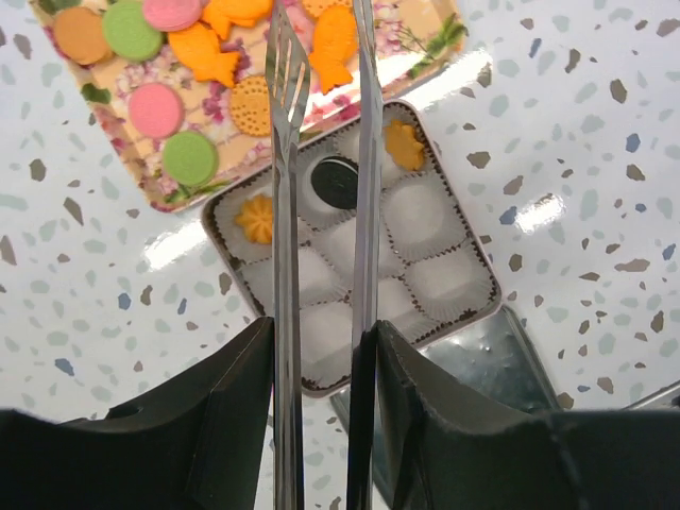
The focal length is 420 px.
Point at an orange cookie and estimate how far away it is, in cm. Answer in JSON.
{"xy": [256, 218], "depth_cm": 34.4}
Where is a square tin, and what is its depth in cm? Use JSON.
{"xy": [452, 285], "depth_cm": 36.6}
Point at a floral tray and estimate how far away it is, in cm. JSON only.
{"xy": [438, 26], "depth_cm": 33.6}
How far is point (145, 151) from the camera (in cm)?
35.2
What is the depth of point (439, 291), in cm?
36.7
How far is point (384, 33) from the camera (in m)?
0.335
